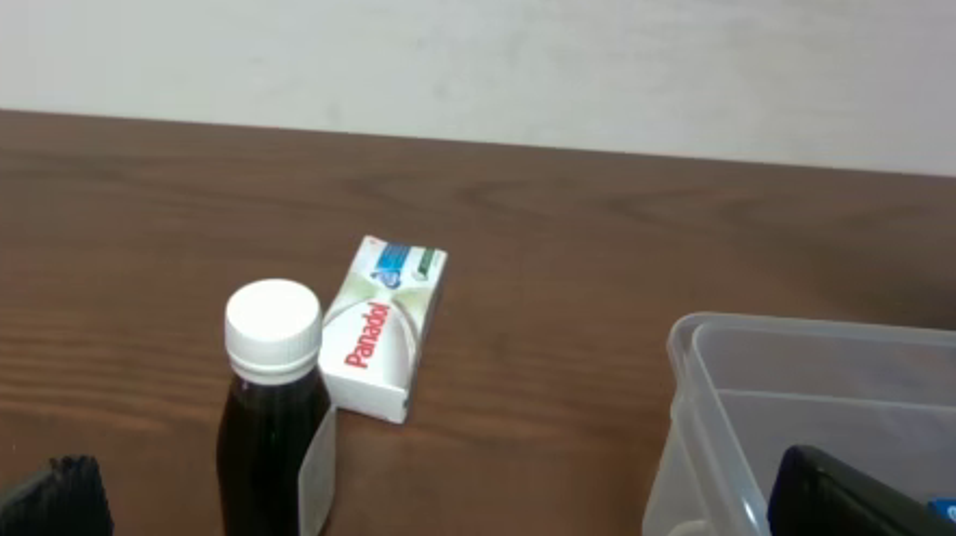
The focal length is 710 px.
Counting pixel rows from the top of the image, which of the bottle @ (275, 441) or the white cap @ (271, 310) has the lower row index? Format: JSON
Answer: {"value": "the white cap"}
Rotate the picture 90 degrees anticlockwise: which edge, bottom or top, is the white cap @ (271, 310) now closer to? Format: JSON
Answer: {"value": "bottom"}
